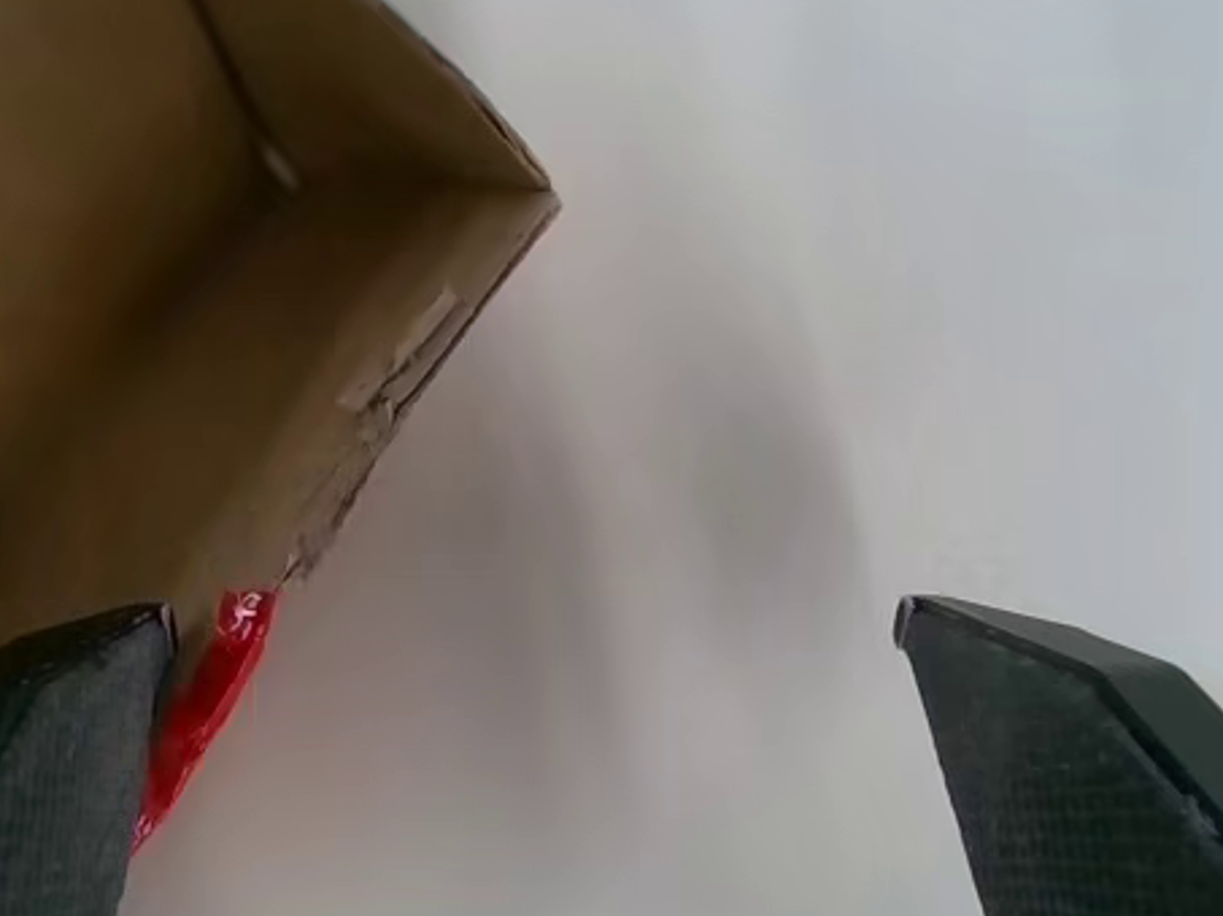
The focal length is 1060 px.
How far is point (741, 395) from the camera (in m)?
0.139
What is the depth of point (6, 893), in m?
0.067
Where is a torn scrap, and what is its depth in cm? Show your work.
Position in the image: (211, 690)
Edges: (136, 835), (261, 590)
Apparent size = √((261 - 136)² + (835 - 590)²) = 275 px
Physical size ≈ 2.5 cm
Depth = focal length × physical size / apparent size = 1060 × 2.5 / 275 = 9.6 cm
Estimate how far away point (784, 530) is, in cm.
13.8
